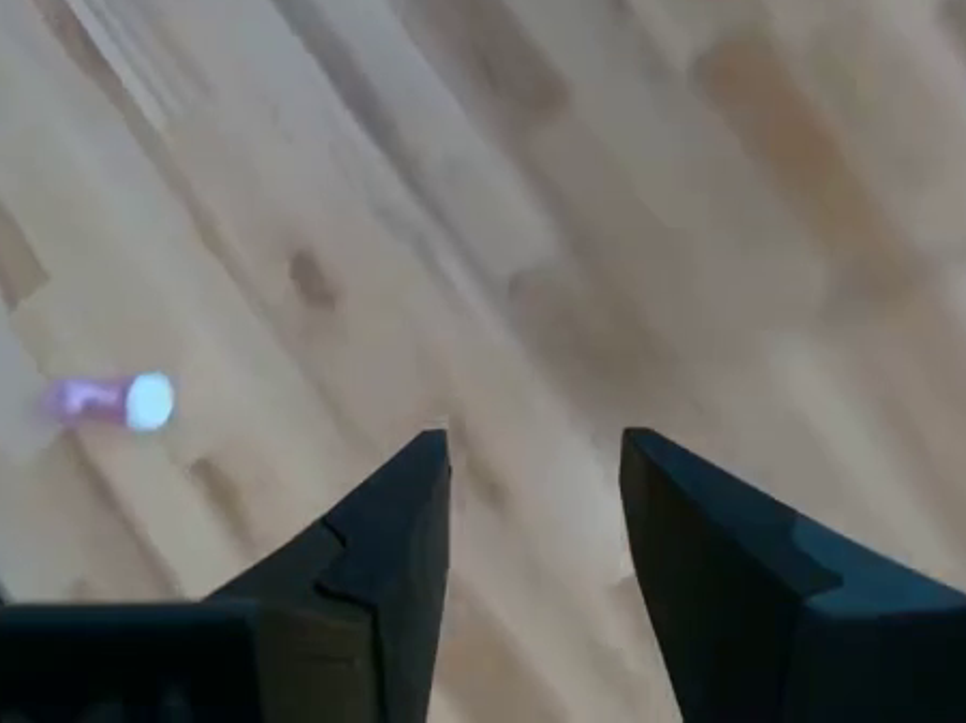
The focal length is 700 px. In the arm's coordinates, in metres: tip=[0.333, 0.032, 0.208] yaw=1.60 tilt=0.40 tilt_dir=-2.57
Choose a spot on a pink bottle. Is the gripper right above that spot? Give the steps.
Pink bottle: pixel (112, 400)
Where the gripper would land: (605, 369)
Offset right in the picture ≈ -0.251 m
Offset up in the picture ≈ -0.018 m
Picture right, in the arm's axes = (cos(yaw), sin(yaw)) = (cos(1.60), sin(1.60)) = (-0.029, 1.000)
Picture up, in the arm's axes = (-sin(yaw), cos(yaw)) = (-1.000, -0.029)
Move = offset right · picture right + offset up · picture up = -0.251 · (-0.029, 1.000) + (-0.018) · (-1.000, -0.029) = (0.025, -0.250) m
Target = tip + move = (0.333, 0.032) + (0.025, -0.250) = (0.358, -0.218) m
Length of the move = √(0.025² + (-0.250)²) = 0.251 m
Lined up (within 0.02 m)? 0.251 ≥ 0.02, so no
